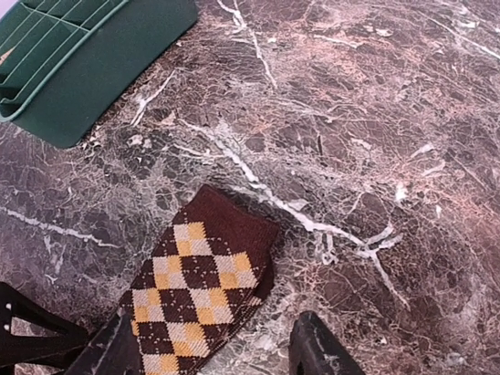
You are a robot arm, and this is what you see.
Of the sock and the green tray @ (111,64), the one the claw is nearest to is the sock.
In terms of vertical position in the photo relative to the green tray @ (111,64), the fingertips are further down.
